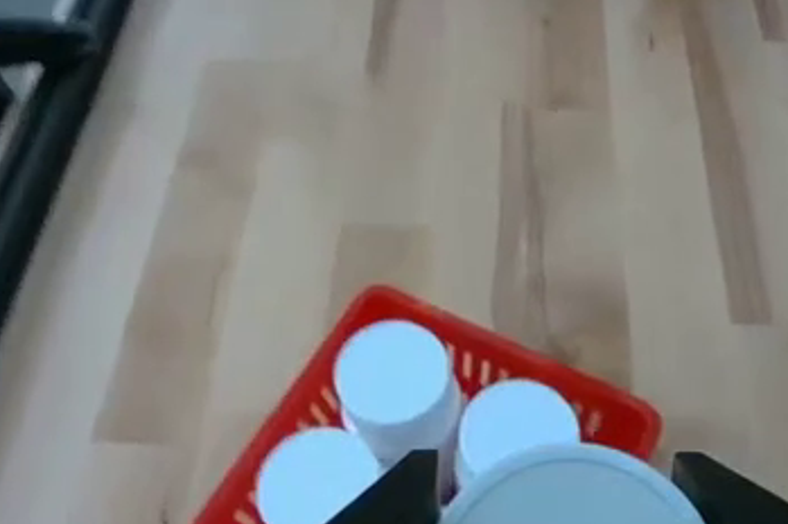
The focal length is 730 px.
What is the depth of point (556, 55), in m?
0.397
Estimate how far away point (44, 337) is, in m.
0.314
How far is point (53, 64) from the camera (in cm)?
36.7
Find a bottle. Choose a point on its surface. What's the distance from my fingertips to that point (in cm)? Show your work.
Where the fingertips would meet: pixel (559, 485), depth ≈ 11.0 cm
Bottle: pixel (398, 387), depth ≈ 22.1 cm
Ahead = object depth - fingertip depth = 22.1 - 11.0 = 11.1 cm
Right of the fingertips ≈ -3.8 cm
Down from the fingertips ≈ -1.0 cm
Straight-line distance = √(ahead² + right² + down²) = √(11.1² + (-3.8)² + (-1.0)²) = 11.8 cm
